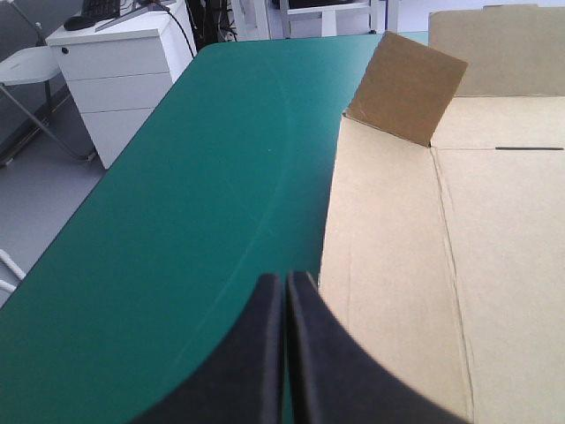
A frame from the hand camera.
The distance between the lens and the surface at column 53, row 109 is 260.4 centimeters.
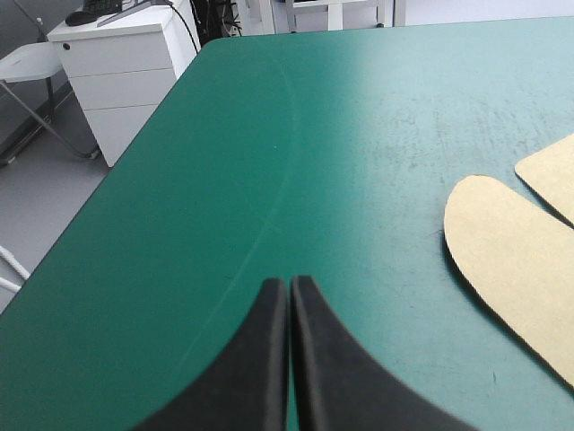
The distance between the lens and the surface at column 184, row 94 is 61.0 centimeters.
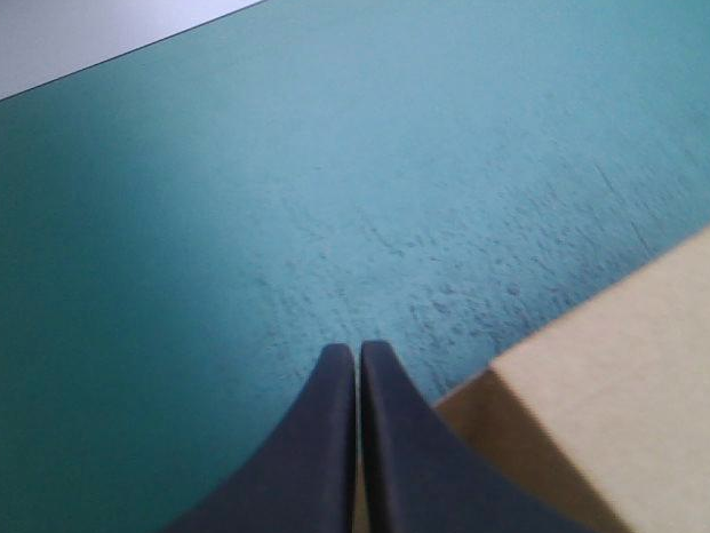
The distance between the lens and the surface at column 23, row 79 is 49.4 centimeters.
